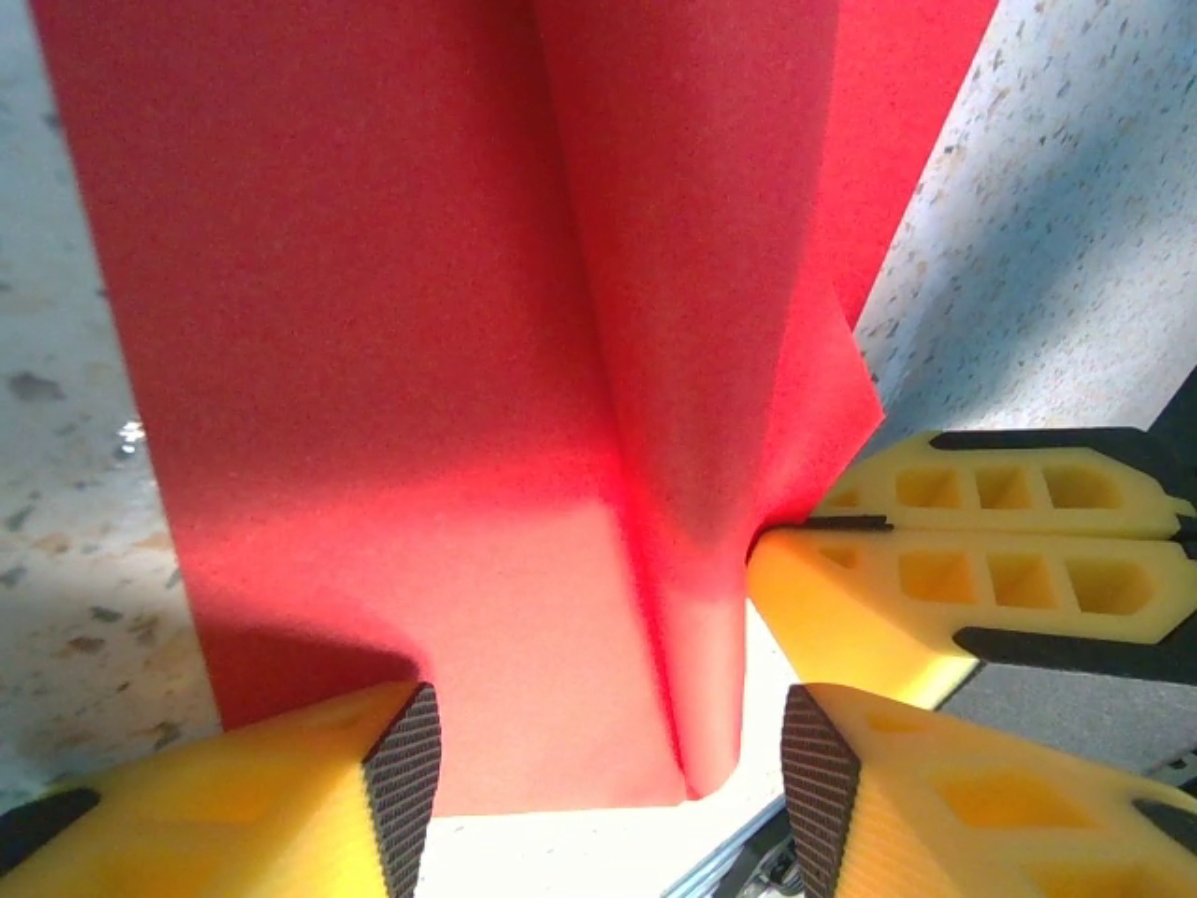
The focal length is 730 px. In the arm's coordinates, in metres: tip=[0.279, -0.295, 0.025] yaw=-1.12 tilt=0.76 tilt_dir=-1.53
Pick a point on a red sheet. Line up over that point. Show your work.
Red sheet: pixel (489, 347)
Going straight down, the gripper lands at: (531, 631)
Gap right in the image ≈ -0.001 m
Gap up in the image ≈ 0.048 m
Image right, in the arm's axes = (cos(yaw), sin(yaw)) = (cos(-1.12), sin(-1.12)) = (0.436, -0.900)
Image up, in the arm's axes = (-sin(yaw), cos(yaw)) = (0.900, 0.436)
Move = gap right × image right + gap up × image up = -0.001 × (0.436, -0.900) + 0.048 × (0.900, 0.436) = (0.043, 0.022) m
New position = tip + move = (0.279, -0.295) + (0.043, 0.022) = (0.322, -0.273) m
Distance to move = √(0.043² + 0.022²) = 0.048 m
Lined up to begin with (within 0.02 m)? 0.048 ≥ 0.02, so no
